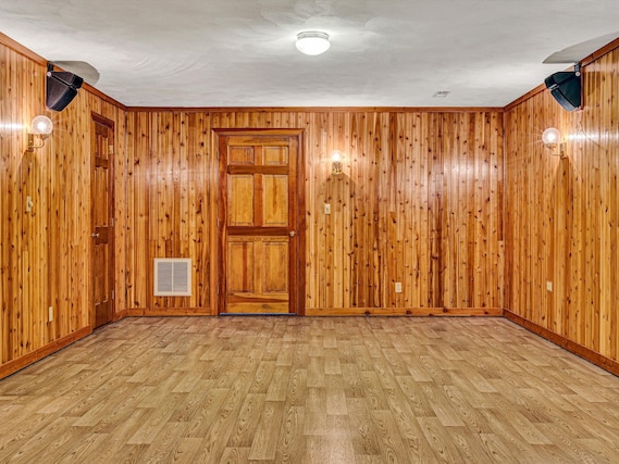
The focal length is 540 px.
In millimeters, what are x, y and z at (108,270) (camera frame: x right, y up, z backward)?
(-2417, -457, -6491)

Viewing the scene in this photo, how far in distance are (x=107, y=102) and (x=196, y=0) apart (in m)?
3.31

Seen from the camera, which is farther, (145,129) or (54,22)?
(145,129)

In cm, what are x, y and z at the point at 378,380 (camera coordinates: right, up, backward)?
(52, -113, -407)

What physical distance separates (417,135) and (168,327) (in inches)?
153

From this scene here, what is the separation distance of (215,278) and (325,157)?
6.92 ft

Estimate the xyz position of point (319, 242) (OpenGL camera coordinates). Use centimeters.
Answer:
(13, -14, -691)

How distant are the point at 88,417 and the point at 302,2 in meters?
2.95

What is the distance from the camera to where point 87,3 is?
3535 millimetres

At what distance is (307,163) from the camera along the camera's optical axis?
6.92 m

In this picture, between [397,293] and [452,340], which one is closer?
[452,340]

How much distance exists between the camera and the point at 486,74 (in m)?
5.33

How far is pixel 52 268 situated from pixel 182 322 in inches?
73.1

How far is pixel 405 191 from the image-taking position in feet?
22.7

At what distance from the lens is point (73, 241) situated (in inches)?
215

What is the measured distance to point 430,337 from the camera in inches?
222

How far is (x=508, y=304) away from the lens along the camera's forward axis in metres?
6.73

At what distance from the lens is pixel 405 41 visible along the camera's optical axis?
4.33 metres

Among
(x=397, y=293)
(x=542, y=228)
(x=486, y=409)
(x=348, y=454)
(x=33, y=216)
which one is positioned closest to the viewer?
(x=348, y=454)

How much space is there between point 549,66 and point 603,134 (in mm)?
927

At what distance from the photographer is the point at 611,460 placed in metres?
2.70

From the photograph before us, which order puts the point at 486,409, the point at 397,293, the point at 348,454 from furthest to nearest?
the point at 397,293, the point at 486,409, the point at 348,454
